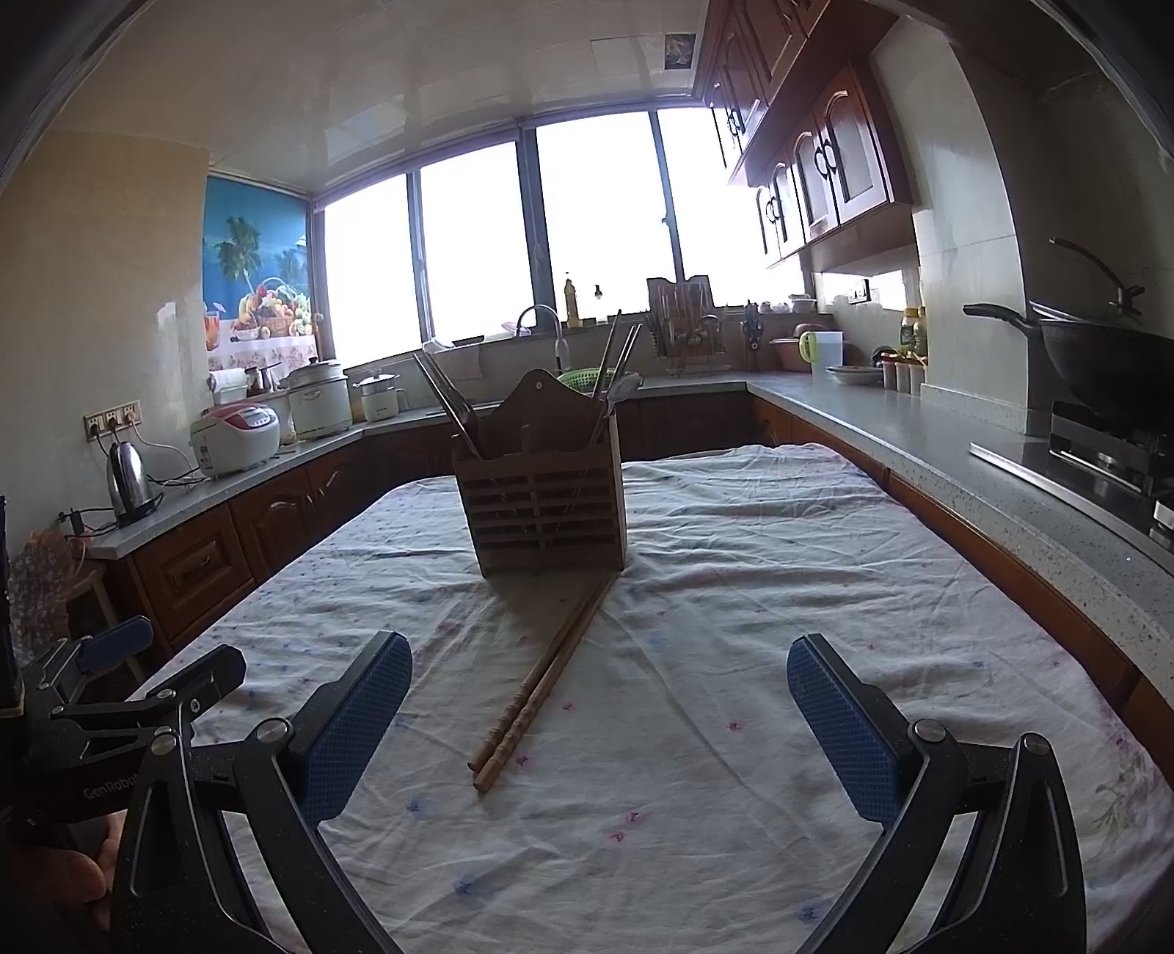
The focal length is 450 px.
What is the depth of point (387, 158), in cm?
177.1
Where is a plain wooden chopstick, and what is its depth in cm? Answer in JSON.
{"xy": [577, 624], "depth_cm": 33.0}
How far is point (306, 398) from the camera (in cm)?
147.6
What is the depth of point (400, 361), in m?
2.105
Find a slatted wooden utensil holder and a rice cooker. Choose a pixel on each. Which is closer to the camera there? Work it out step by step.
Slatted wooden utensil holder: at (536, 508), depth: about 39.9 cm
Rice cooker: at (320, 395), depth: about 150.0 cm
Depths: 39.9 < 150.0
Closer to the camera: slatted wooden utensil holder
